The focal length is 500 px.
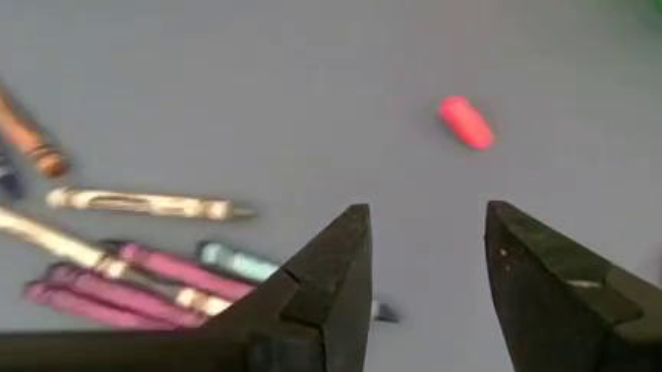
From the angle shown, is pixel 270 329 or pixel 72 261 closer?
pixel 270 329

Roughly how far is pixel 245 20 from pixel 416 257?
0.433 ft

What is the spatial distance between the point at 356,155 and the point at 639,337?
17.2 cm

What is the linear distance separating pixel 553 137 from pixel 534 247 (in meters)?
0.15

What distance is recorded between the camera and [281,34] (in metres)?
0.23

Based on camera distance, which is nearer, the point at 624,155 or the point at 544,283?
the point at 544,283

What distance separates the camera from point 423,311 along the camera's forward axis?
21.6cm

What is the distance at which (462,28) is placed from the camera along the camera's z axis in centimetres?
21.7

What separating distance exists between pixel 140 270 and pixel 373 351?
0.11 m

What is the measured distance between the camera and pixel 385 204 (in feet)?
0.72

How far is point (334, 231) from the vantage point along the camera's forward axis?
9.1cm

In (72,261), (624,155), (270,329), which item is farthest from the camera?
(72,261)

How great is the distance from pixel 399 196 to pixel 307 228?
0.04 metres

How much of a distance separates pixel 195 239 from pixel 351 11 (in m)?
0.12

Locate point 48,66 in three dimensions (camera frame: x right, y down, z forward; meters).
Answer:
(-0.130, -0.056, 0.238)

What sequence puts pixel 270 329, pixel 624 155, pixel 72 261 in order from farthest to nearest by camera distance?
pixel 72 261, pixel 624 155, pixel 270 329

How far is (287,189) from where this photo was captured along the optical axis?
0.735ft

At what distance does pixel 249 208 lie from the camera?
226 millimetres

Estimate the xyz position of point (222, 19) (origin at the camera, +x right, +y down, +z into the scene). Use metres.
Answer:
(-0.049, -0.077, 0.229)

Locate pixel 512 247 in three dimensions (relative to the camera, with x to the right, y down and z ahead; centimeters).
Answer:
(3.2, 1.1, 8.5)

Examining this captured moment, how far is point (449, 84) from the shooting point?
21.7cm

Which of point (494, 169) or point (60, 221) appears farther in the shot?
point (60, 221)

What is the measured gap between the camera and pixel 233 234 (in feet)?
0.74
